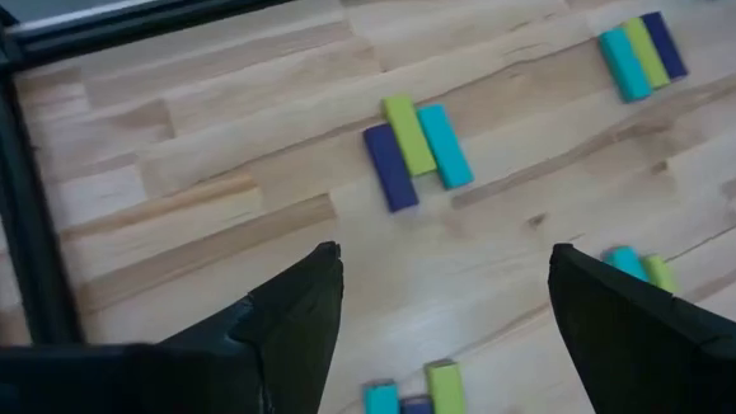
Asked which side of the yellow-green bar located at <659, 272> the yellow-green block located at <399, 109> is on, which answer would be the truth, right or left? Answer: Left
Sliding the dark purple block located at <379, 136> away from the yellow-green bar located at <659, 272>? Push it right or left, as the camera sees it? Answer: Left
